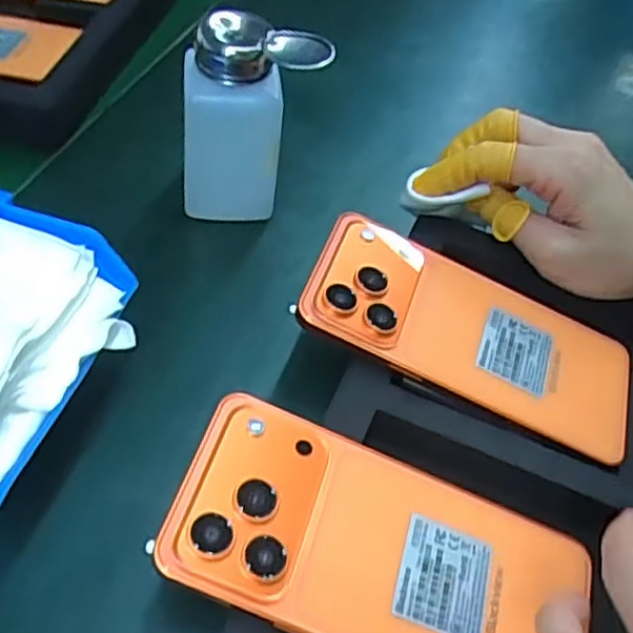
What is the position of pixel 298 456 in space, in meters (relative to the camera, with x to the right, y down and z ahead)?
(-0.007, 0.054, 0.261)

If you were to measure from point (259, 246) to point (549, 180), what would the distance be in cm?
15.9

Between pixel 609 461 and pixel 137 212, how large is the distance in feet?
0.922

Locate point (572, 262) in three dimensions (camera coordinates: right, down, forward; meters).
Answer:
(0.126, -0.026, 0.340)

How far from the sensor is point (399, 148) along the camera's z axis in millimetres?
489

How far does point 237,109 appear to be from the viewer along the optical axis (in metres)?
0.346

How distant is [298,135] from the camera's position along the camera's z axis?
0.445 m

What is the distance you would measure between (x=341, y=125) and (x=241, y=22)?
147 mm

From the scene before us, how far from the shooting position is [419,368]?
305mm

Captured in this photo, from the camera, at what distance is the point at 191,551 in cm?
22.8

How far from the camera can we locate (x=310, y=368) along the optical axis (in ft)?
1.066

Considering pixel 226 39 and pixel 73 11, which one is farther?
pixel 73 11

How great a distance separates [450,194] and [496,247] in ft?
0.125

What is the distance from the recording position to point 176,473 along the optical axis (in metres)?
0.299

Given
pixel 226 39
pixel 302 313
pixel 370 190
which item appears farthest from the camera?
pixel 370 190

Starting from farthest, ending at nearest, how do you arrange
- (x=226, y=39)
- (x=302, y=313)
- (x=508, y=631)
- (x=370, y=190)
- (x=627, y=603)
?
(x=370, y=190) > (x=226, y=39) > (x=302, y=313) > (x=508, y=631) > (x=627, y=603)

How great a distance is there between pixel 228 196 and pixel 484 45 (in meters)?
0.370

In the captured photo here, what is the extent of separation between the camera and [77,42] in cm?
48.3

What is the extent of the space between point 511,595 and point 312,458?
0.092 m

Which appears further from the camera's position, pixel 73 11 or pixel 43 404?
pixel 73 11

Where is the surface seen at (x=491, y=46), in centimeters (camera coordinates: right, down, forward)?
(16.3, -25.1, 65.4)

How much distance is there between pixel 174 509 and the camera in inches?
9.27

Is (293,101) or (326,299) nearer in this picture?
(326,299)
